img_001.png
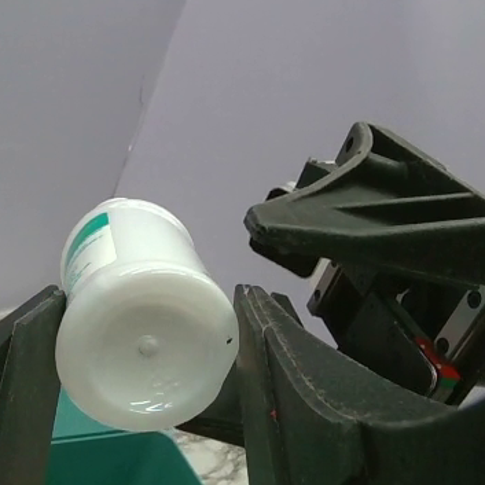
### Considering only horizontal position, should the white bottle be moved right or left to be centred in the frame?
Right.

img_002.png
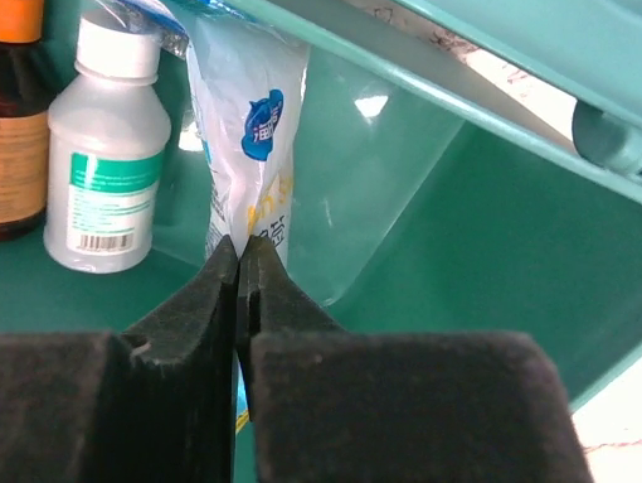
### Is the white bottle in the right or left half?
Left.

